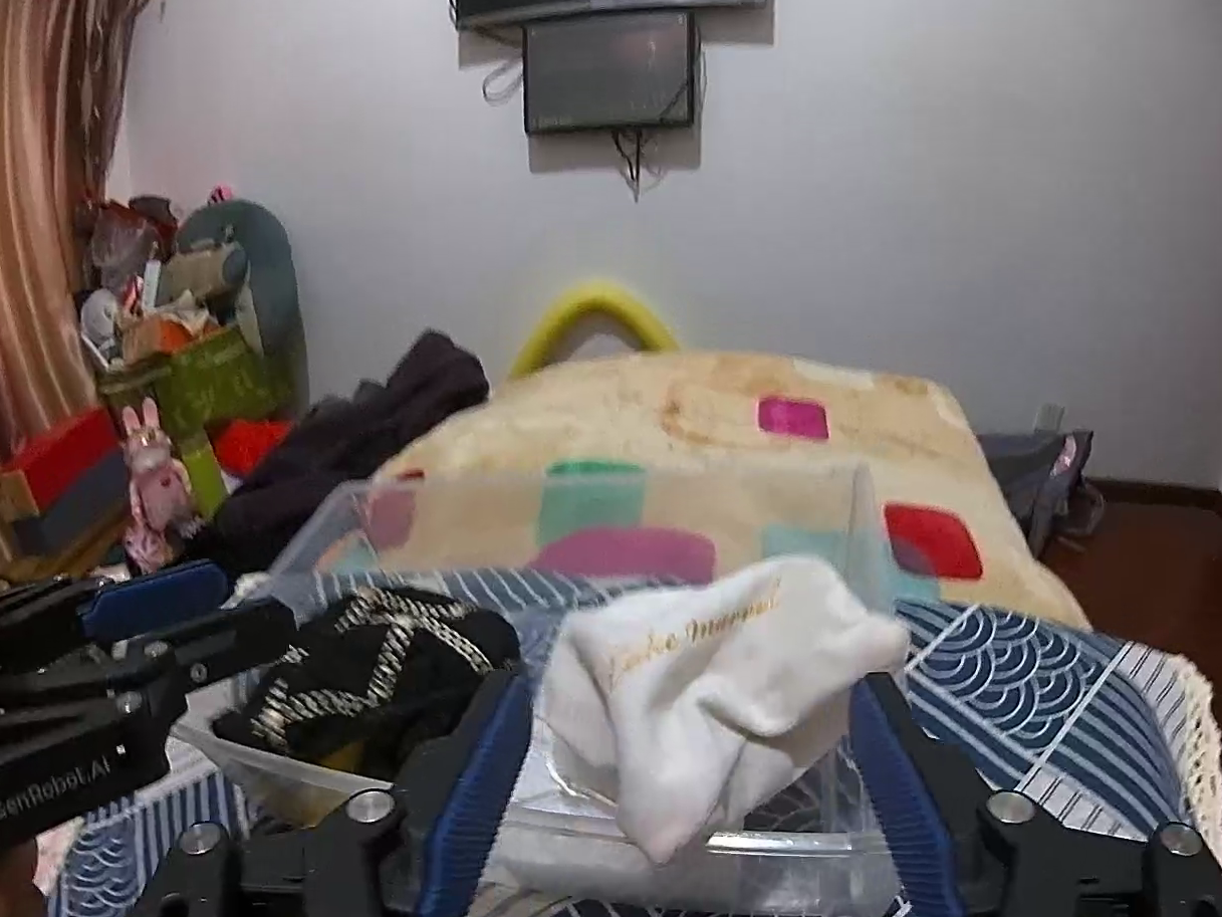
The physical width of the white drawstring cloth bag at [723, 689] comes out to 70 millimetres.
